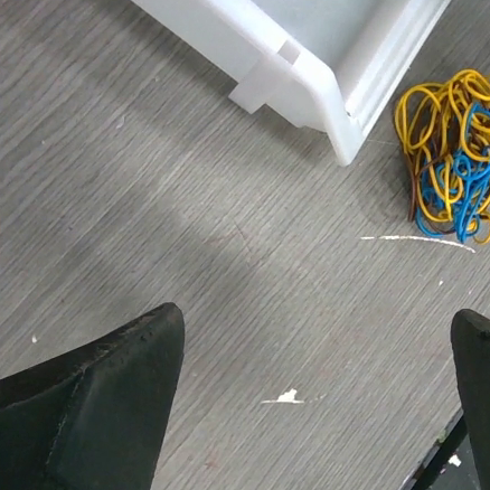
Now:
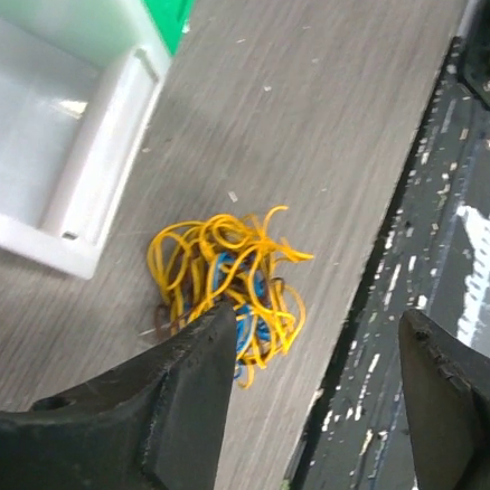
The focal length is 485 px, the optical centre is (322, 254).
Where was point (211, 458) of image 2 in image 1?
on the gripper
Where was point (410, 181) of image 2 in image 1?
out of view
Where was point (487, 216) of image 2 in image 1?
out of view
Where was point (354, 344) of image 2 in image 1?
out of view
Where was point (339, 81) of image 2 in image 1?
out of view
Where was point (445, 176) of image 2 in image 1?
out of view
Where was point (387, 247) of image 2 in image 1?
out of view
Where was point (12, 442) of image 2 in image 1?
on the gripper
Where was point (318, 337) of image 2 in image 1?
out of view
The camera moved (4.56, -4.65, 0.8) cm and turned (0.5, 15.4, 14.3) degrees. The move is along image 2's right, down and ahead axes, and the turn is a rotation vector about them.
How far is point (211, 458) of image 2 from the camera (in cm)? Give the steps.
Same point in image 1: it moves with the camera, so can't triangulate
Depth ≈ 11.2 cm
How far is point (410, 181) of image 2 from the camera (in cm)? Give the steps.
Same point in image 1: out of view, so can't triangulate
Depth ≈ 39.7 cm
